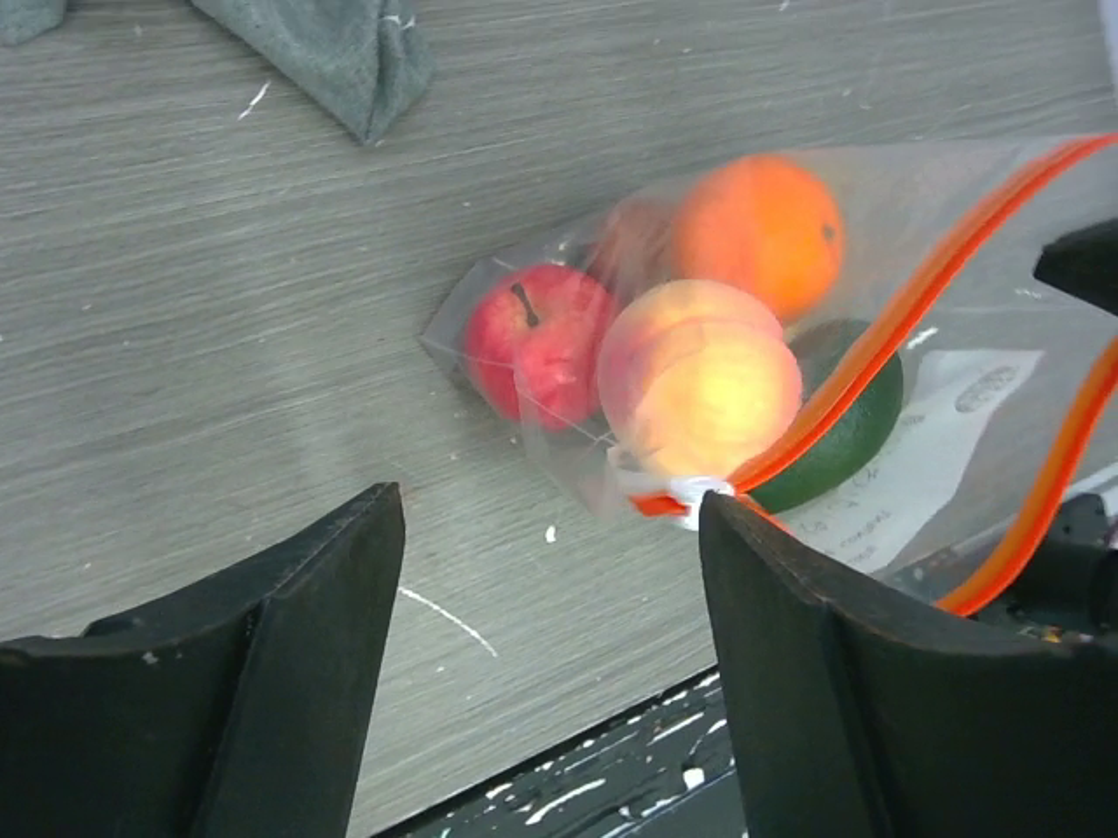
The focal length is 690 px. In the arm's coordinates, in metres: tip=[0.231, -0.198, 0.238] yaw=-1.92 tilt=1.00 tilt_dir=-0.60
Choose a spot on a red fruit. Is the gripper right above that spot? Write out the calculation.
Red fruit: pixel (537, 327)
Where the gripper would land: (396, 479)
Offset right in the image ≈ 0.048 m
Offset up in the image ≈ 0.070 m
Image right, in the arm's axes = (cos(yaw), sin(yaw)) = (cos(-1.92), sin(-1.92)) = (-0.342, -0.940)
Image up, in the arm's axes = (-sin(yaw), cos(yaw)) = (0.940, -0.342)
Move = offset right × image right + offset up × image up = 0.048 × (-0.342, -0.940) + 0.070 × (0.940, -0.342) = (0.049, -0.069) m
New position = tip + move = (0.231, -0.198) + (0.049, -0.069) = (0.280, -0.267) m
Length of the move = √(0.049² + (-0.069)²) = 0.085 m
Lined up (within 0.02 m)? 0.085 ≥ 0.02, so no
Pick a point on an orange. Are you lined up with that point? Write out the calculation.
Orange: pixel (759, 226)
Where the gripper would land: (396, 479)
Offset right in the image ≈ 0.127 m
Offset up in the image ≈ 0.109 m
Image right, in the arm's axes = (cos(yaw), sin(yaw)) = (cos(-1.92), sin(-1.92)) = (-0.342, -0.940)
Image up, in the arm's axes = (-sin(yaw), cos(yaw)) = (0.940, -0.342)
Move = offset right × image right + offset up × image up = 0.127 × (-0.342, -0.940) + 0.109 × (0.940, -0.342) = (0.059, -0.157) m
New position = tip + move = (0.231, -0.198) + (0.059, -0.157) = (0.290, -0.355) m
Length of the move = √(0.059² + (-0.157)²) = 0.168 m
Lined up (within 0.02 m)? 0.168 ≥ 0.02, so no
